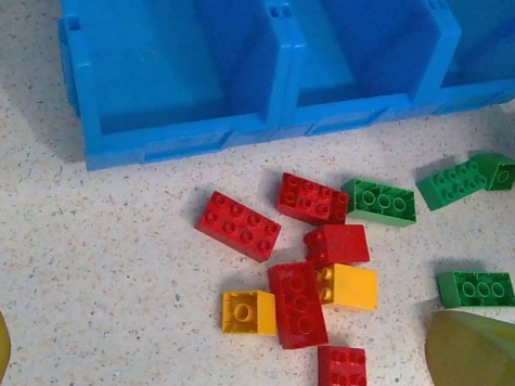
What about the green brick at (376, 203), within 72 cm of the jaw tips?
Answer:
Yes
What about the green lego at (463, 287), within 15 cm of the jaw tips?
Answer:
No
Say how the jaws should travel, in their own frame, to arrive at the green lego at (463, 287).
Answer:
22.5 cm right, 18.7 cm down, 22.9 cm forward
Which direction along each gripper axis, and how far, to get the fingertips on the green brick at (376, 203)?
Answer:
14.5 cm right, 11.9 cm down, 26.3 cm forward
